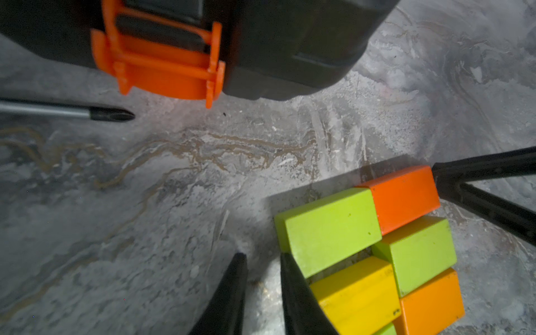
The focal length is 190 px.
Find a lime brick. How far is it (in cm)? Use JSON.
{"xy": [330, 229], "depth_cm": 9.9}
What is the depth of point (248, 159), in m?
0.103
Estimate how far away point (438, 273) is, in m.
0.120
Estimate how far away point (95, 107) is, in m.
0.079
